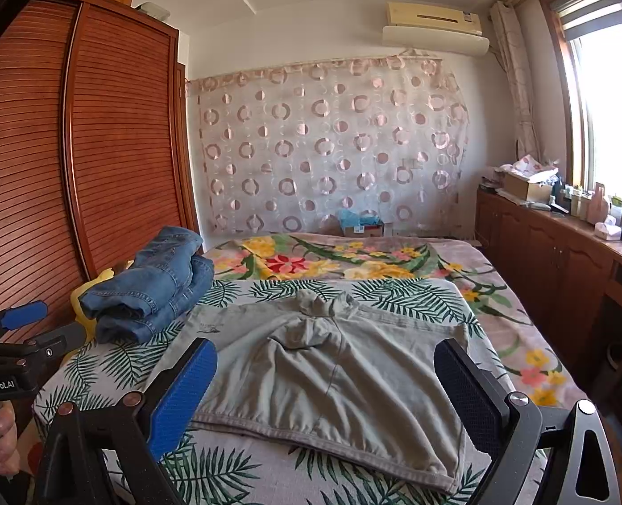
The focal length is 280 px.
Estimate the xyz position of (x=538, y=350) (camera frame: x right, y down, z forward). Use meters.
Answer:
(0.594, 0.249, 0.509)

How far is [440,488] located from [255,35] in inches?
106.38

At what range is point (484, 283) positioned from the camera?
0.891 meters

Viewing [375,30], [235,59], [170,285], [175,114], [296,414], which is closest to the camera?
[296,414]

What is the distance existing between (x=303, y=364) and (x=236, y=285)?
0.237m

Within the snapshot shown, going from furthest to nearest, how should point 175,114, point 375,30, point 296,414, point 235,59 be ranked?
1. point 235,59
2. point 375,30
3. point 175,114
4. point 296,414

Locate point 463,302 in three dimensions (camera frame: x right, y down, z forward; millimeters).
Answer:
(211, 67, 337)

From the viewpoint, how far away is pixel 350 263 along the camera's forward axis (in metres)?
1.194

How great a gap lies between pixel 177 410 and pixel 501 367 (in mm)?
275

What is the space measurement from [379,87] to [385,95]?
0.084 meters

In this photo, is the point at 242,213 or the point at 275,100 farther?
the point at 242,213

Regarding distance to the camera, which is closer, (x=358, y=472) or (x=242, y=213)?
(x=358, y=472)

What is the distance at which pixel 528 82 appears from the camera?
1.238 meters

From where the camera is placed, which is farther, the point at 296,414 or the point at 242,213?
the point at 242,213

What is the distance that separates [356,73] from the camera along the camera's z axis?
178.9 cm

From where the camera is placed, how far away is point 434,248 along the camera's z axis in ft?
4.242

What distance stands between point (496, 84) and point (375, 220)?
160.9 centimetres

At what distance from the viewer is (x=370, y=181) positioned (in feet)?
6.722

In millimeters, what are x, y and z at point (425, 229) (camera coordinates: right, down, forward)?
(885, -184, 2030)

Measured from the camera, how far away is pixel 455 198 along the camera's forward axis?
6.275 ft

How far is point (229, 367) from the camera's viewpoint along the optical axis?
0.254 metres

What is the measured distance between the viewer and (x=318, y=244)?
1.439m

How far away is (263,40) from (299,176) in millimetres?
1285
